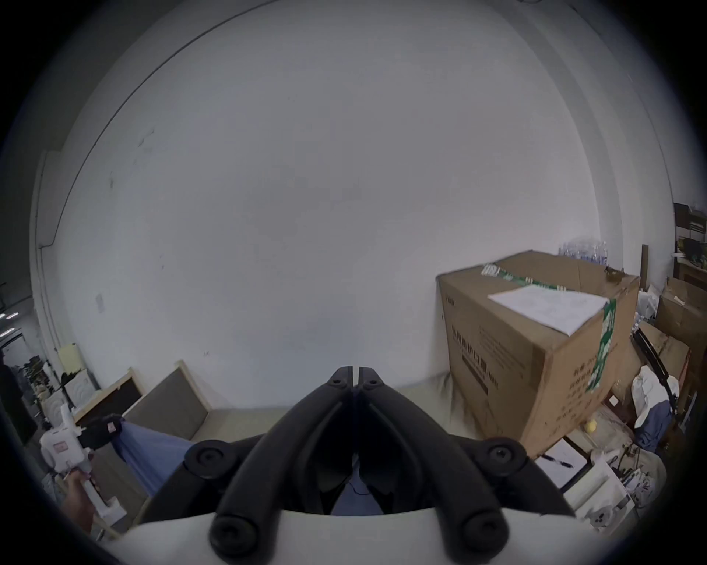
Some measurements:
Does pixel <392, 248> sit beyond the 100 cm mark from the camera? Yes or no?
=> no
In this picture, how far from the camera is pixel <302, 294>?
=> 86.9 cm
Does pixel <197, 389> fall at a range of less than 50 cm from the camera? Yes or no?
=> no
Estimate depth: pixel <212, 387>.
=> 101.1 cm
